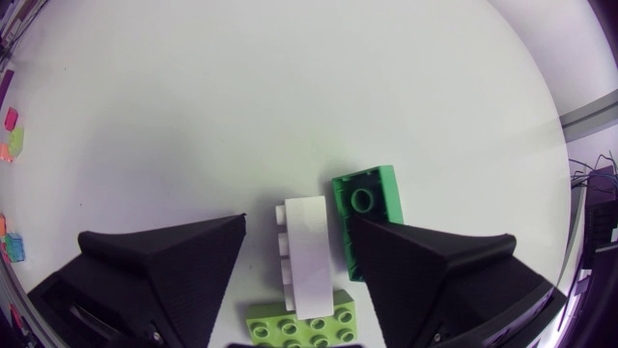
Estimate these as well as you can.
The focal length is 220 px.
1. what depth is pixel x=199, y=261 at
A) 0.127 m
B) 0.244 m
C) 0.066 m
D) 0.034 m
C
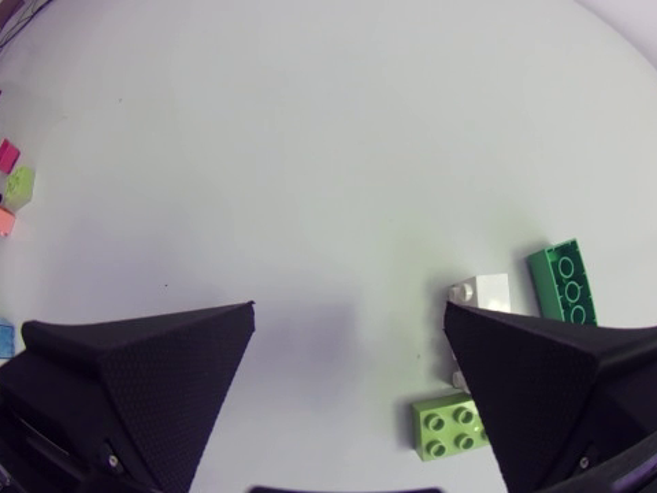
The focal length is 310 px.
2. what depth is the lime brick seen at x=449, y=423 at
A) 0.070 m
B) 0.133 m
B
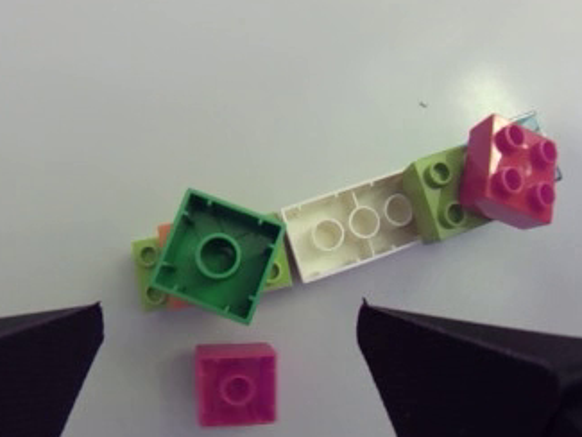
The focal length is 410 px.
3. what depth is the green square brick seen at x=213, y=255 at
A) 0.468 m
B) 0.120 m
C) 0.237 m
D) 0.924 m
B
